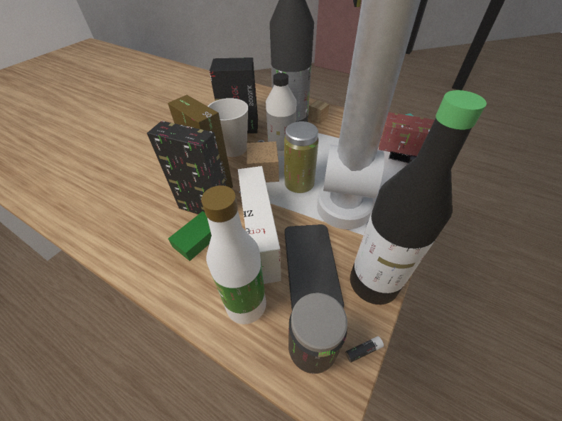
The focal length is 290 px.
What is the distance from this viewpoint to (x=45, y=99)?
84.7 centimetres

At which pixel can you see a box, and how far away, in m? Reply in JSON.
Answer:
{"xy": [264, 159], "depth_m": 0.564}

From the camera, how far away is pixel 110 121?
0.76 metres

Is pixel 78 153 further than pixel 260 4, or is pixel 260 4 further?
pixel 260 4

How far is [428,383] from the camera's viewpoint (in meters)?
1.03

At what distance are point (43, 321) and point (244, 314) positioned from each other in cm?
129.7

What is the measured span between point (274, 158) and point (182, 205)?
0.650ft

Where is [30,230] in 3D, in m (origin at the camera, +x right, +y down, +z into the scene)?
(-1.119, 0.090, 1.273)

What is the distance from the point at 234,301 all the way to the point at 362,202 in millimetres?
289

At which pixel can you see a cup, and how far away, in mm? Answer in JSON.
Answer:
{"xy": [233, 126], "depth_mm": 588}

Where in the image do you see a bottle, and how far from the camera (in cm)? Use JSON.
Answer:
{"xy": [233, 258], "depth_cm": 29.1}

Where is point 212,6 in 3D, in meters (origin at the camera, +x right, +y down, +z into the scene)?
(-0.558, -1.666, 2.336)

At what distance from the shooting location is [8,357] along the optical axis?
110.9 centimetres

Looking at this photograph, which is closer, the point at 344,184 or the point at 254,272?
the point at 254,272

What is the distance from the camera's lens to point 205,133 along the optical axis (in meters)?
0.42

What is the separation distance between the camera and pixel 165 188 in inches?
23.31

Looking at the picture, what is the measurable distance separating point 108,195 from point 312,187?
415 mm

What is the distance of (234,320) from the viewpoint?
0.40 metres

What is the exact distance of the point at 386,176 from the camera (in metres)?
0.61
